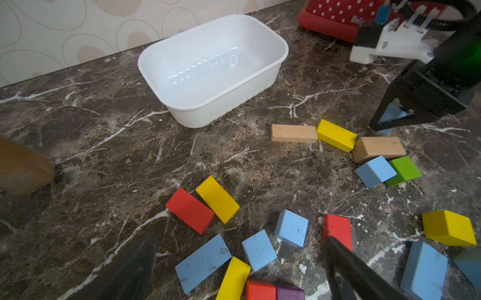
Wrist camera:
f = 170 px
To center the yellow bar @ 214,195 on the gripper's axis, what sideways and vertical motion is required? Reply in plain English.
Go 1.3 in left and 2.7 in down.
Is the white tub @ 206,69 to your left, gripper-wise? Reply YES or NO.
YES.
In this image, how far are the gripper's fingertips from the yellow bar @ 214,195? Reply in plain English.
The gap is 5.5 in.
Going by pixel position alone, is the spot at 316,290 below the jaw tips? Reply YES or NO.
YES.
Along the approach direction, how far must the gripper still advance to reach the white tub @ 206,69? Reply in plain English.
12.8 in in the pointing direction.
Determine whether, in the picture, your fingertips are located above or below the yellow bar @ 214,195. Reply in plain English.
The fingertips appear below the yellow bar @ 214,195 in the picture.
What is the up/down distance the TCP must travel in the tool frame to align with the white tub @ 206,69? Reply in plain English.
A correction of 2.7 in up.
